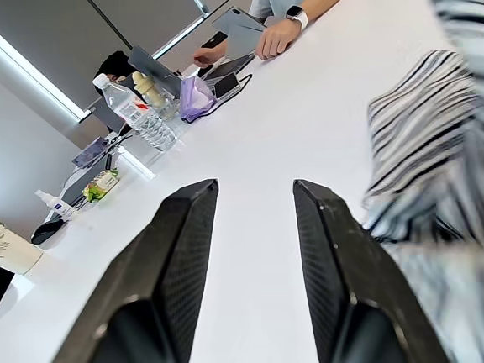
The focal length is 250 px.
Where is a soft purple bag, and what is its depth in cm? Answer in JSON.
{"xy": [195, 98], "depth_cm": 72.0}
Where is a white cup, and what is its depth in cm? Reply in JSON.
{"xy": [9, 248], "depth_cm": 57.2}
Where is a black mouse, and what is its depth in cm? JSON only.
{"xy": [47, 230], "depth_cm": 72.0}
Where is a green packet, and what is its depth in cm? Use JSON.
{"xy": [100, 185], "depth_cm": 69.8}
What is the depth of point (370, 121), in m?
0.290
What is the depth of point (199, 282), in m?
0.074
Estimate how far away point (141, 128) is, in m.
0.622
